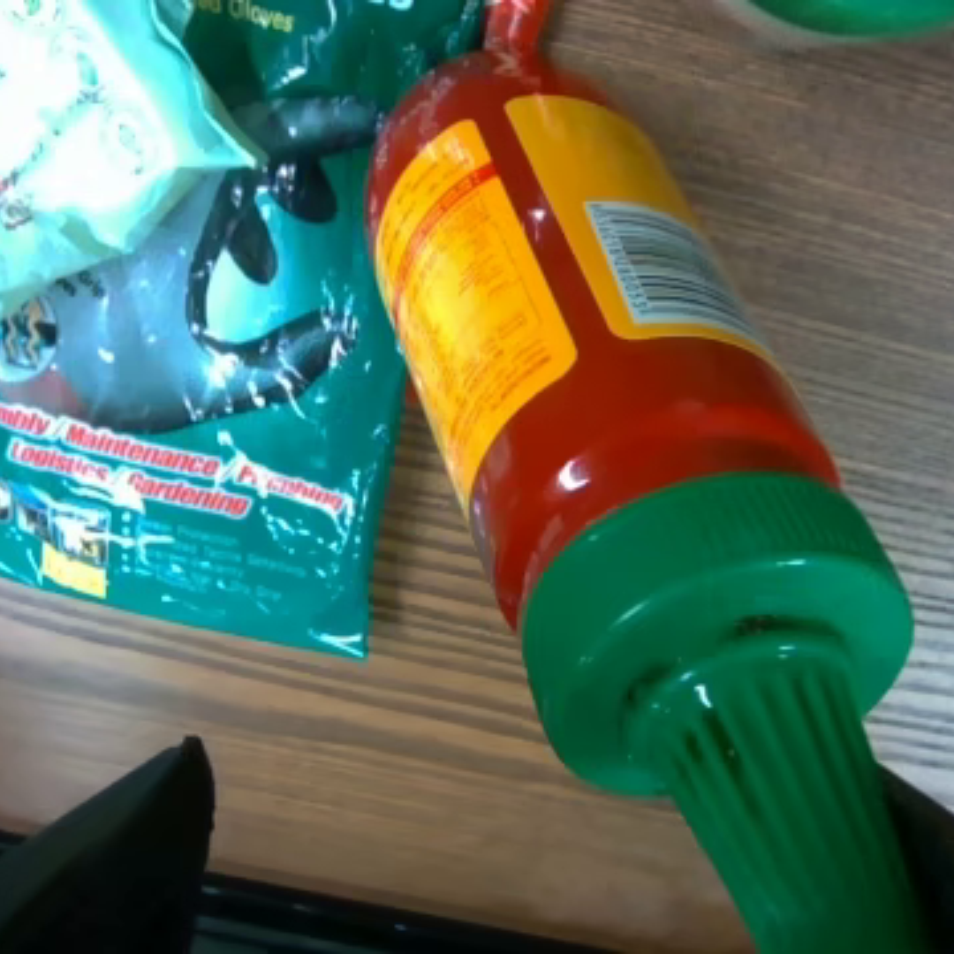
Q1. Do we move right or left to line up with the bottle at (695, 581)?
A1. right

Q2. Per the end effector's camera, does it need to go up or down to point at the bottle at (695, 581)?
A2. up

